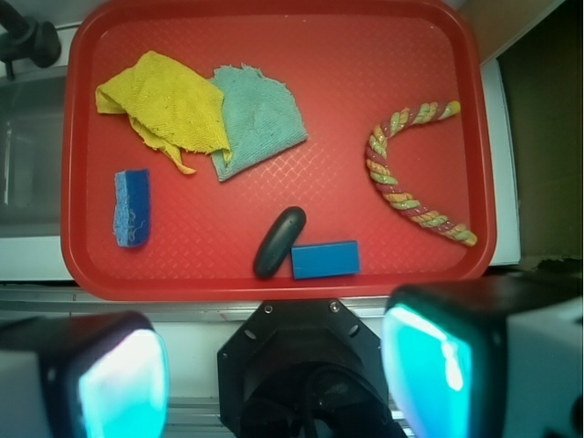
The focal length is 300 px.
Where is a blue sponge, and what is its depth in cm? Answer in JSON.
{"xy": [131, 207], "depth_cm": 26.1}
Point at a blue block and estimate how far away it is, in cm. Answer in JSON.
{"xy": [326, 259], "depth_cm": 26.3}
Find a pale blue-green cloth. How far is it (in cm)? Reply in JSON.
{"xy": [259, 113], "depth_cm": 27.6}
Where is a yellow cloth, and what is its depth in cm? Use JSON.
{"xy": [165, 108], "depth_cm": 26.3}
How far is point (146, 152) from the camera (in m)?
0.282
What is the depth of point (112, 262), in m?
0.277
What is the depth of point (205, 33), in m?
0.288
